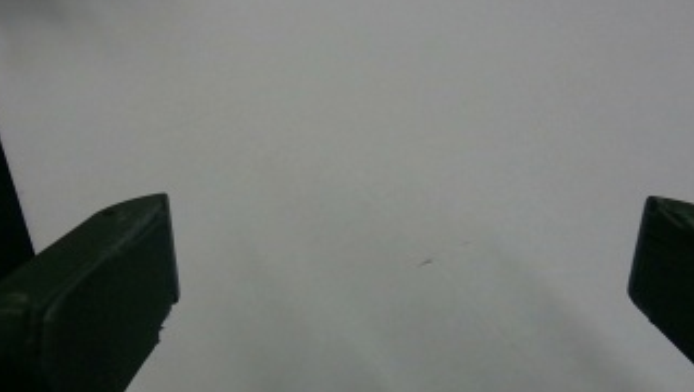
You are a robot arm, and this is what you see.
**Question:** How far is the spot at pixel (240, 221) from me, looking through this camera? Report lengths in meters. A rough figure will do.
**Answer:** 0.21 m or so.

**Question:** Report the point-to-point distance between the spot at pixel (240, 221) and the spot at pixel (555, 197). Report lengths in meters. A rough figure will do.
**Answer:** About 0.15 m apart.

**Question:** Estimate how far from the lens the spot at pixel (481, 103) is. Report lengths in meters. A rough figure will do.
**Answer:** That's 0.26 m.

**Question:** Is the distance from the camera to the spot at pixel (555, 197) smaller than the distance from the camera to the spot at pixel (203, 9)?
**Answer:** yes

